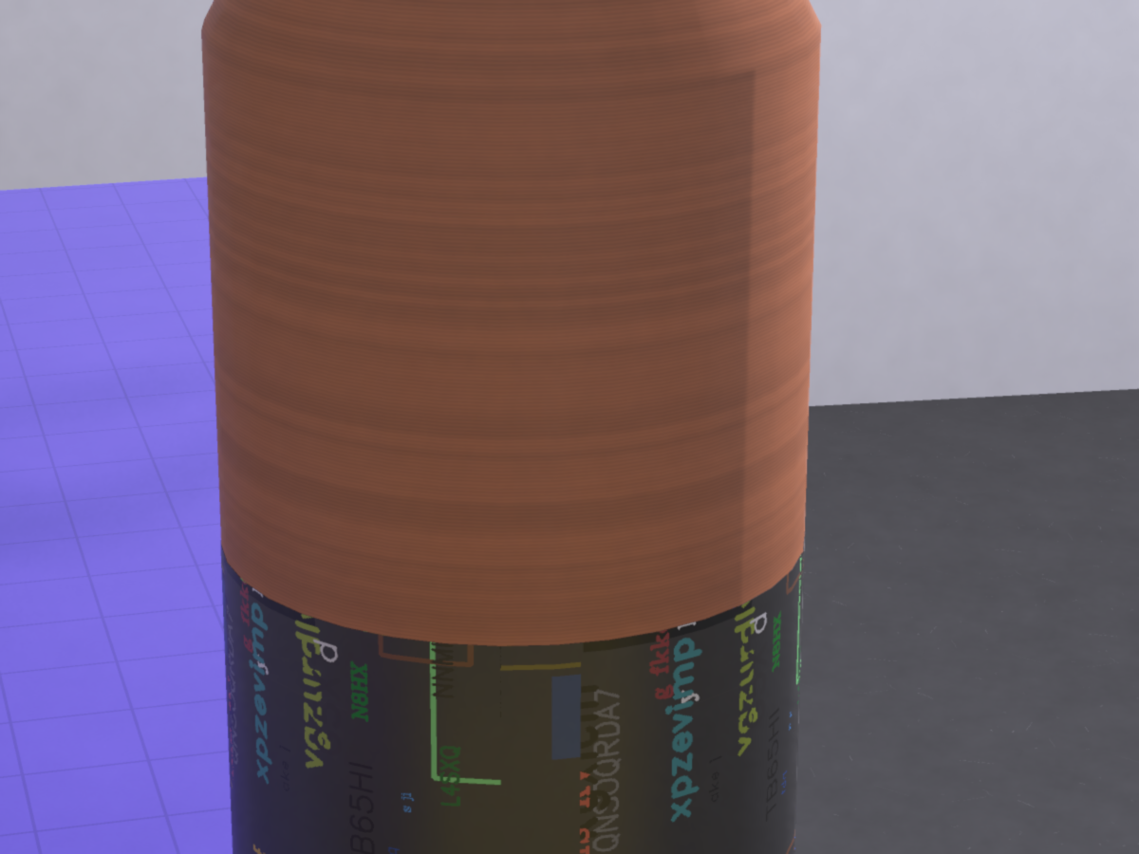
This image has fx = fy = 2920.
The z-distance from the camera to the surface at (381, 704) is 40.8 centimeters.
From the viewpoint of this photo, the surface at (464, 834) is 41.1 centimeters away.
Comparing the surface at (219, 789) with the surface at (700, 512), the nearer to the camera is the surface at (700, 512).
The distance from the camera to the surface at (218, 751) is 72.2 centimeters.
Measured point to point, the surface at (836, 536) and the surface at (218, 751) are 232.8 centimeters apart.
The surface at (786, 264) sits 40.6 centimeters from the camera.
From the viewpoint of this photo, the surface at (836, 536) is 302.1 centimeters away.
